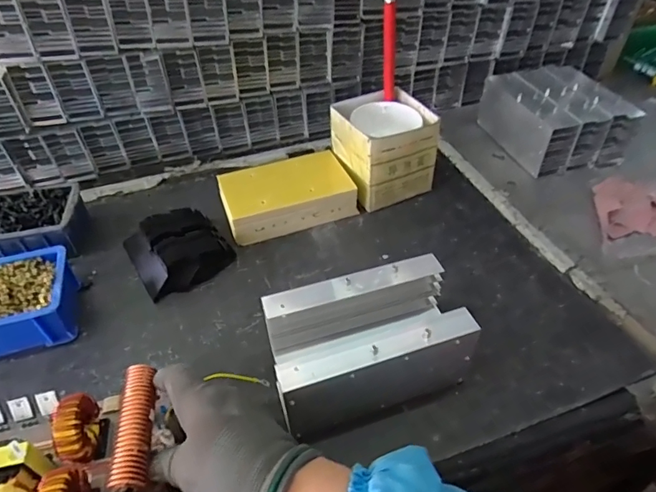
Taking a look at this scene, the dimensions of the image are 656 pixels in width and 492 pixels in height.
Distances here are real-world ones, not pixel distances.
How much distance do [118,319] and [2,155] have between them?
0.350 m

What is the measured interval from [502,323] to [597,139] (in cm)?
39.4

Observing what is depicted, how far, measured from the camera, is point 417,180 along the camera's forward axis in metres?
0.638

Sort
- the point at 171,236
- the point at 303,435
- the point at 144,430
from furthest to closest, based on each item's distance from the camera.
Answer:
the point at 171,236 → the point at 303,435 → the point at 144,430

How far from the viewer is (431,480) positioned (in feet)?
0.946

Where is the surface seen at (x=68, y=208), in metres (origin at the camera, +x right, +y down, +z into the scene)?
(-0.323, -0.047, 0.568)

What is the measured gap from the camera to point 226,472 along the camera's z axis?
29.5 cm

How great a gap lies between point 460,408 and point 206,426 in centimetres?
22.8

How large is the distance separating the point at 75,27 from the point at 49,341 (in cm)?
40.2

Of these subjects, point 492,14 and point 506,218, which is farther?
point 492,14

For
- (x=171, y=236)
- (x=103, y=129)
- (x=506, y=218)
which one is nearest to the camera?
(x=171, y=236)

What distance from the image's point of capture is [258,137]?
0.768 meters

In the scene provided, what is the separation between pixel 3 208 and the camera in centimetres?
58.4

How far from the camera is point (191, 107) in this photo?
0.703 meters

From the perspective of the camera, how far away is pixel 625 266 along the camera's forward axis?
1.791 ft

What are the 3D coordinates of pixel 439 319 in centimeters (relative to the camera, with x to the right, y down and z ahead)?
(9.5, 6.3, 39.0)

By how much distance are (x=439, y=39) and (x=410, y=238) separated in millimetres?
394

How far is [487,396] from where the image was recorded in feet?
1.392

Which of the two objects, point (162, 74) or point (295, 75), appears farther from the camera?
point (295, 75)

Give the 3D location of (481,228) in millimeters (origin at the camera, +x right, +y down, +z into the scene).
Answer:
(203, -23, 606)

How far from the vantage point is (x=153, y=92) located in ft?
2.198

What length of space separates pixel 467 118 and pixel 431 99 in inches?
3.00

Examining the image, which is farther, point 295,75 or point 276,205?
point 295,75
